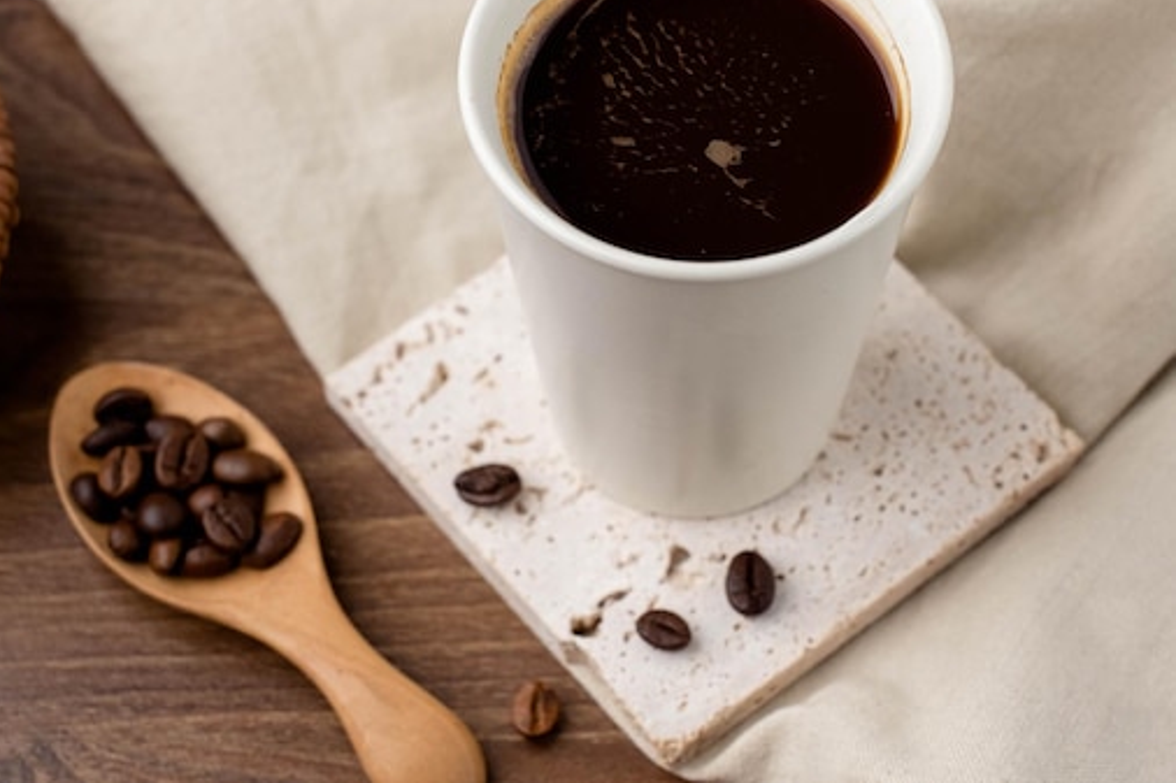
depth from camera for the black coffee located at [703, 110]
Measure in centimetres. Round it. Close to 51 centimetres.
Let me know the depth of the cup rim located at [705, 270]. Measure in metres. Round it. Looks like 0.49 metres.
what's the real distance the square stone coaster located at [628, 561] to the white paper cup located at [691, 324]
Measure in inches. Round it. Close to 3 inches.
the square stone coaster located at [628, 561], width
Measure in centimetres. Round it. Maybe 10 centimetres.
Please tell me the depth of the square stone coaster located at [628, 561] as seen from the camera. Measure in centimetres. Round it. Roughly 57 centimetres from the viewpoint.
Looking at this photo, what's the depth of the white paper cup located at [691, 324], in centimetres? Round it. 50 centimetres.
